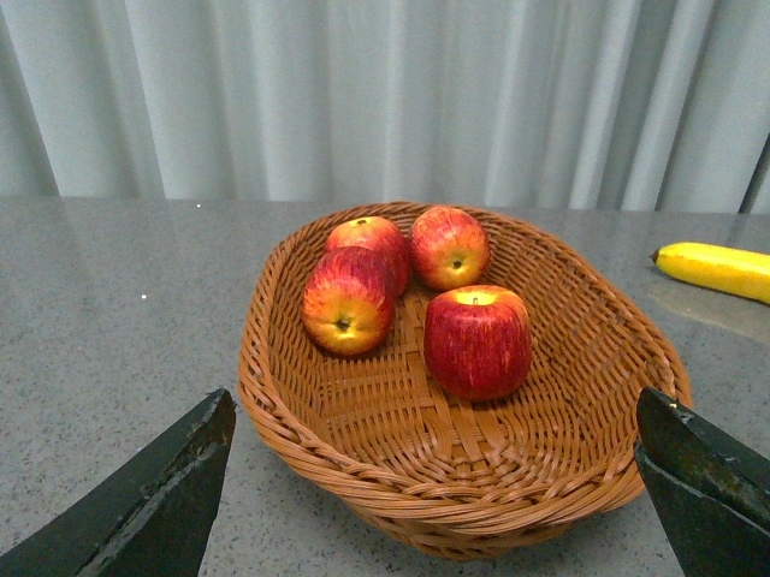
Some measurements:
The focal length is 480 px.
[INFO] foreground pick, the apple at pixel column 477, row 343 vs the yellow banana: the apple
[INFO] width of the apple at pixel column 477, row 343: 6 centimeters
